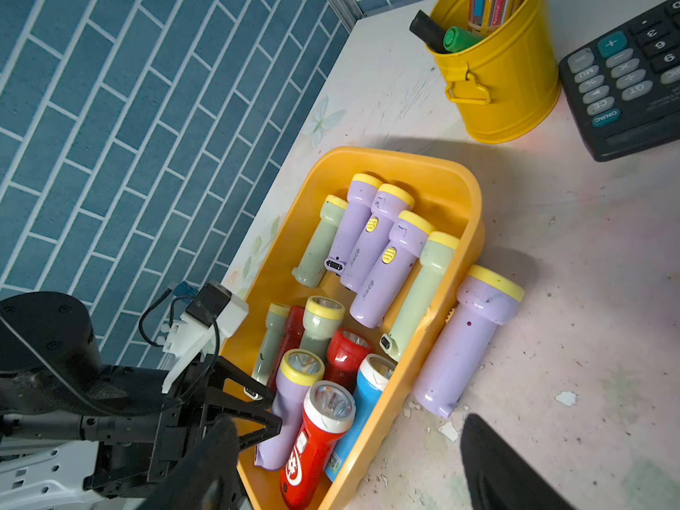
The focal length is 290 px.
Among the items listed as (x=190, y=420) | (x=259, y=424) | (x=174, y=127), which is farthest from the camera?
(x=174, y=127)

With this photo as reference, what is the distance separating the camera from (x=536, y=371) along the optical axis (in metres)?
0.227

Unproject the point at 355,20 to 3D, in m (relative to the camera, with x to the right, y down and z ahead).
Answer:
(0.033, -0.475, 0.639)

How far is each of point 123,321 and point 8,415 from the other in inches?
16.95

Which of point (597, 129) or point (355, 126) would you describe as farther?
point (355, 126)

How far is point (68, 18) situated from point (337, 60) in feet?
1.425

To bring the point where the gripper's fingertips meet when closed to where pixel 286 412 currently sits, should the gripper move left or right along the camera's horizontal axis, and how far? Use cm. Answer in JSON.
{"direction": "left", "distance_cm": 5.4}

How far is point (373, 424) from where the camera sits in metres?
0.222

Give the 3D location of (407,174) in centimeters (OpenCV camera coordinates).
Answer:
(7.4, -8.1, 31.5)

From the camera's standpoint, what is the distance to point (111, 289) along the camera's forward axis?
0.552 meters

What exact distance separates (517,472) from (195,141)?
2.084 ft

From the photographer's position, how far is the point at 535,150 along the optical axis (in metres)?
0.287

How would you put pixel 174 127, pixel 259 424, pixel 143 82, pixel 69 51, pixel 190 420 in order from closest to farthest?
pixel 190 420
pixel 259 424
pixel 69 51
pixel 143 82
pixel 174 127

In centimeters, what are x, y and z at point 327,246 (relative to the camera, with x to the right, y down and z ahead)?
(-1.7, -0.9, 38.3)

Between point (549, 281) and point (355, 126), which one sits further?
point (355, 126)

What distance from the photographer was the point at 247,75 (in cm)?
57.5

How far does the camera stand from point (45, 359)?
0.183 m

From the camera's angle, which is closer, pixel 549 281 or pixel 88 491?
pixel 549 281

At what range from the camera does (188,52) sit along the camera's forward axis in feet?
1.665

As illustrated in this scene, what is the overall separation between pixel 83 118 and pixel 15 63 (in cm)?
8.1

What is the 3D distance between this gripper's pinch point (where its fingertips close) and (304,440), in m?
0.202

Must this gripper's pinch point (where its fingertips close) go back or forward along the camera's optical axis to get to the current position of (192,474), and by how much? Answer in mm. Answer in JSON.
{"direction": "back", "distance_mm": 25}

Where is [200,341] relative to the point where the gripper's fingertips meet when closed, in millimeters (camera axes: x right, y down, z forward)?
(-120, 15, 150)

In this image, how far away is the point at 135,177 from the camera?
520 mm

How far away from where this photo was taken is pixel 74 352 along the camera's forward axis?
19.3 cm

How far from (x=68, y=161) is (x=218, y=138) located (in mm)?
236

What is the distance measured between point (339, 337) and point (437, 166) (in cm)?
18.4
